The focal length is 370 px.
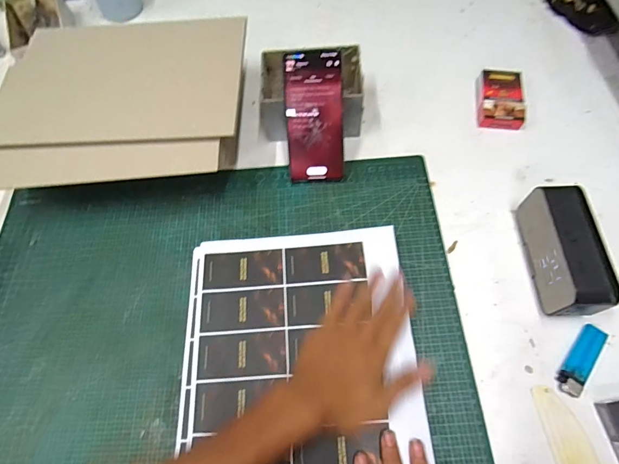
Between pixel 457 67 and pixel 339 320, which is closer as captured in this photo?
pixel 339 320

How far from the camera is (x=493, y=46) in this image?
2.008 feet

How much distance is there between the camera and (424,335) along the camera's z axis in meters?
0.415

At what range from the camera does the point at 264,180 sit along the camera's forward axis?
52.2 cm

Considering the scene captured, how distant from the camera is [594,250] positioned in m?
0.379

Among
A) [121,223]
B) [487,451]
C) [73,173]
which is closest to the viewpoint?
[487,451]

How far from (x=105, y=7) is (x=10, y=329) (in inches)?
22.63

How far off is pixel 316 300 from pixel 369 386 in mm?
114

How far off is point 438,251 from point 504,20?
1.538ft

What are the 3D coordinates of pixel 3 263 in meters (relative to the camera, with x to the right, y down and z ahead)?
(-0.410, 0.042, 0.495)

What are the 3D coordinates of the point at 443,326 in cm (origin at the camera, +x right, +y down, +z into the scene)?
(15.2, 10.7, 41.9)

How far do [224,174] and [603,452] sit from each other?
0.532m

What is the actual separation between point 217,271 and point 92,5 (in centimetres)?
64.9

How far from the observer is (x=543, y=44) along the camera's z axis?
61.3cm

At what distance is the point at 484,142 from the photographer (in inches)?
20.80

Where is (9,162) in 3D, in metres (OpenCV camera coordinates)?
(-0.356, -0.082, 0.438)

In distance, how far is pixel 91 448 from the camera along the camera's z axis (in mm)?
388

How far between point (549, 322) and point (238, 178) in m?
0.425

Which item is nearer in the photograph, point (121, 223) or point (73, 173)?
point (73, 173)

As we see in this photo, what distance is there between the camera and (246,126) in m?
0.572

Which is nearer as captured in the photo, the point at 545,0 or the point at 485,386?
the point at 485,386

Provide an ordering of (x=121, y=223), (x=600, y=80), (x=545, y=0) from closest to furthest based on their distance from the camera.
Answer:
(x=121, y=223) → (x=600, y=80) → (x=545, y=0)

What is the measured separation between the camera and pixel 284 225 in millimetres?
490
